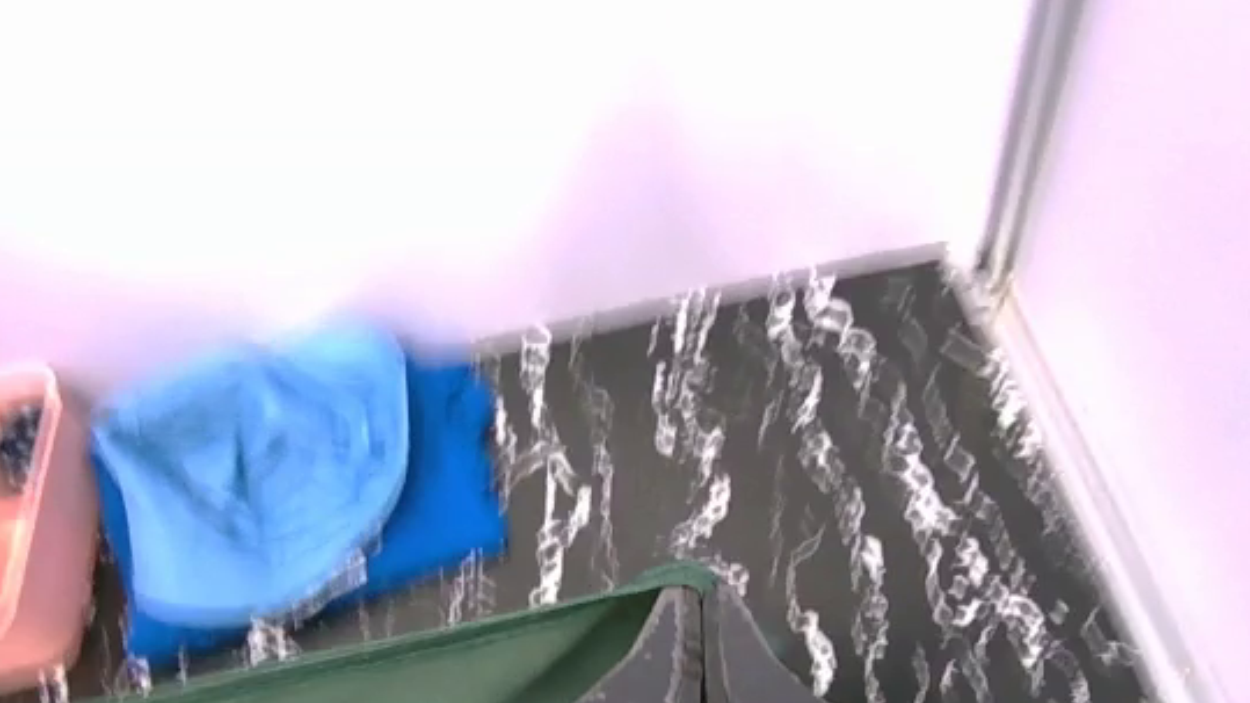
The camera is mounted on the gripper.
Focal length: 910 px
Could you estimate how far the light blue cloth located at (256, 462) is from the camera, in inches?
28 inches
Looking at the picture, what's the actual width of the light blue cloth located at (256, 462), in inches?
8 inches
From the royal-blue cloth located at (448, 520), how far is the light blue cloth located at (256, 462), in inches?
6 inches
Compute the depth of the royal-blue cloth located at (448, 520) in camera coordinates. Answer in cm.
70 centimeters
